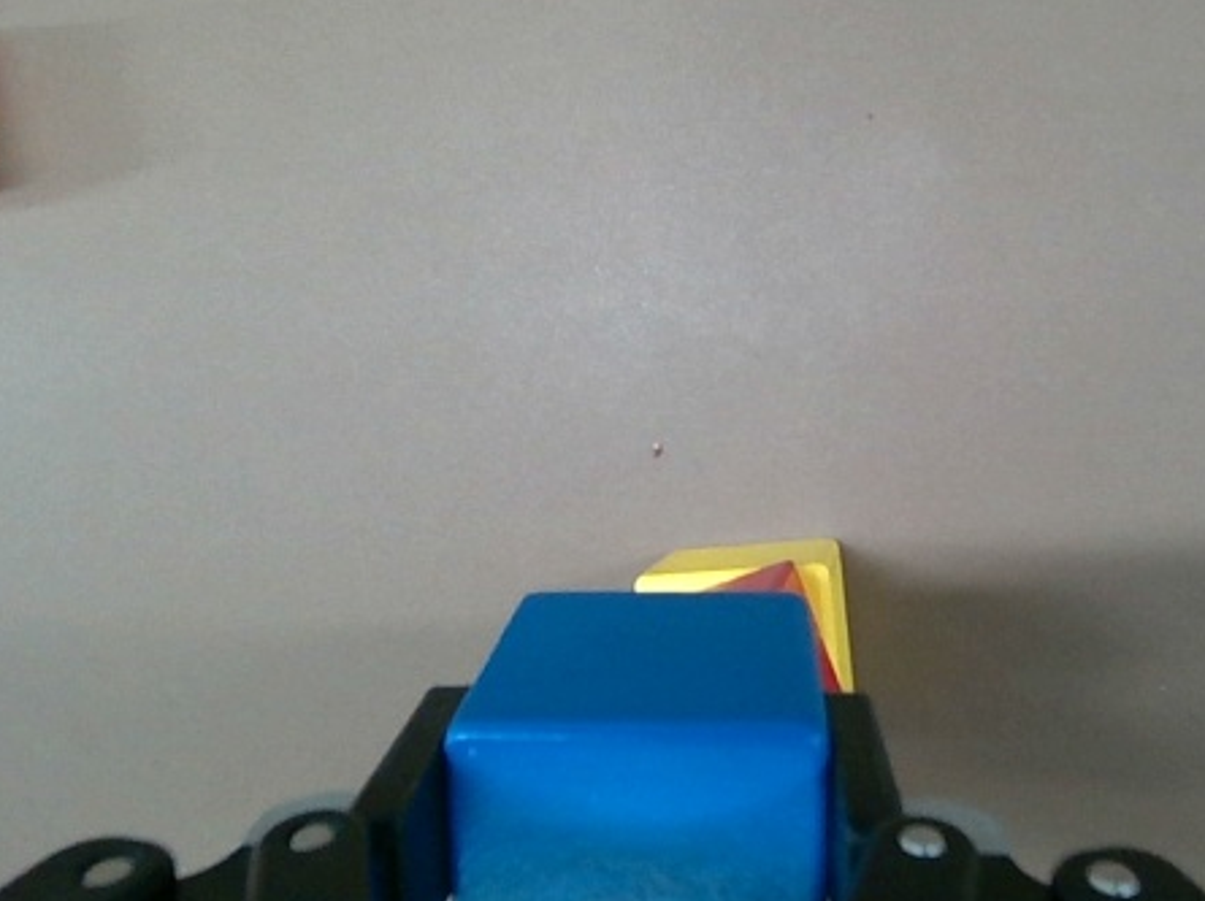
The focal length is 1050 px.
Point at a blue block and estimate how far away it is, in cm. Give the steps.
Location: (637, 742)
Endpoints: (453, 803), (824, 803)
Size in pixels = 824 - 453 = 371 px
Real size ≈ 4.5 cm
Distance from the camera = focal length · real size / size in pixels = 1050 · 4.5 / 371 = 12.7 cm
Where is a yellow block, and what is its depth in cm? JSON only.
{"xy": [691, 569], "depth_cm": 27.6}
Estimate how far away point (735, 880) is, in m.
0.125
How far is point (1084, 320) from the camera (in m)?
0.291
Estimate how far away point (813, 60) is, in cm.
30.5
